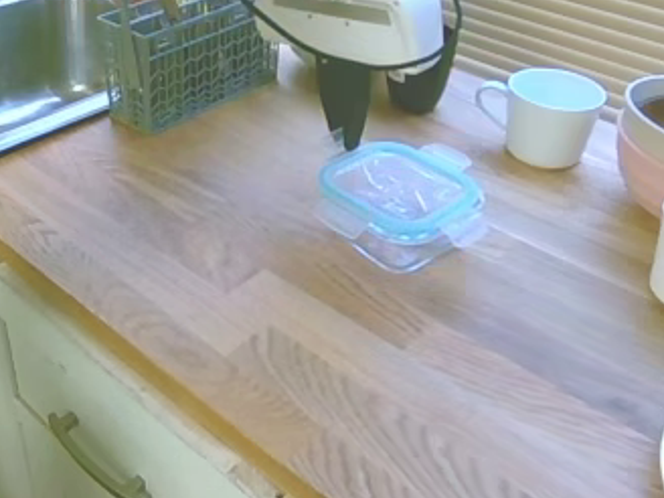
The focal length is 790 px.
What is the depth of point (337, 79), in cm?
74.2
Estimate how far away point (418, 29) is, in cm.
63.9
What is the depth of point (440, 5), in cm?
65.4
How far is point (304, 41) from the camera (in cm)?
74.7
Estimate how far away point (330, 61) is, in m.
0.739
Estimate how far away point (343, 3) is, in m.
0.694
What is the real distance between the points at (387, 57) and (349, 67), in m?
0.057
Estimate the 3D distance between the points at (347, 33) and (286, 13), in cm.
7.7
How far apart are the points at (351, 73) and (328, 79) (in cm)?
3.2
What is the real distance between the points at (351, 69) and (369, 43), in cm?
4.5
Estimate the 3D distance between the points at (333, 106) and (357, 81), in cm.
4.3
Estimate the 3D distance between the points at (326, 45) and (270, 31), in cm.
7.6
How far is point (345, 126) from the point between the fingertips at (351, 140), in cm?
2.4
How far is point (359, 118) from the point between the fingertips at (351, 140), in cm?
3.0
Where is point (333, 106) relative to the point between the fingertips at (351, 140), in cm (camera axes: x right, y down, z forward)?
-2.0, -3.3, -1.5
